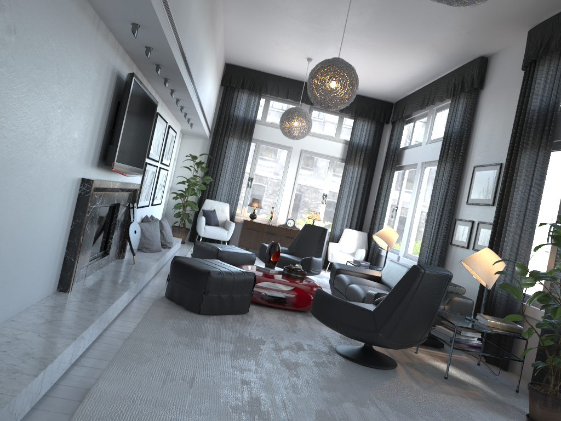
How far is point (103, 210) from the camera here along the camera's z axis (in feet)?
13.2

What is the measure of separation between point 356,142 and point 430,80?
2.05 meters

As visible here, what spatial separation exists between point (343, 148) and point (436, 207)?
3108 mm

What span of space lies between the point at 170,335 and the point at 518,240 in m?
3.14

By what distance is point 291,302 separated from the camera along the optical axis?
16.9 feet

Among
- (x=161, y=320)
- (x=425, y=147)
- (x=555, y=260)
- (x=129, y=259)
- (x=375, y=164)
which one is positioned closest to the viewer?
(x=161, y=320)

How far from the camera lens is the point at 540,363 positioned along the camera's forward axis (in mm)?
3080

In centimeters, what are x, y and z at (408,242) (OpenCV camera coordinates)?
(195, 78, 740)

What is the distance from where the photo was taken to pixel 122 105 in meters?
3.51

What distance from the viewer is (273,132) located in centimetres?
900

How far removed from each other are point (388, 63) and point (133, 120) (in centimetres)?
436

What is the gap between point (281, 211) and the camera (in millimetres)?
9008

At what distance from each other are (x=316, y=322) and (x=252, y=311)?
61 centimetres

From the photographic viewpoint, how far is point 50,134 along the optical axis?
253 centimetres

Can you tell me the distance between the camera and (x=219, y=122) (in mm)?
8806

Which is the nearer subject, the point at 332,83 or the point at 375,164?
the point at 332,83

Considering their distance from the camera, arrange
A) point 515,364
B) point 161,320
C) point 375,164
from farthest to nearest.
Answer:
point 375,164 → point 515,364 → point 161,320

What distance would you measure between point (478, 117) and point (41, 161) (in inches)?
199

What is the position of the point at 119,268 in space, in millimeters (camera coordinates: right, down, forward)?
(-1445, 694, 4363)

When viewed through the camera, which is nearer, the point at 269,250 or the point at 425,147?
the point at 269,250

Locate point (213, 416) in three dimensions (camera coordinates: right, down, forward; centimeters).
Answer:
(-31, 103, 223)

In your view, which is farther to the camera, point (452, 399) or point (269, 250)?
point (269, 250)

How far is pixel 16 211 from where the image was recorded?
233 cm
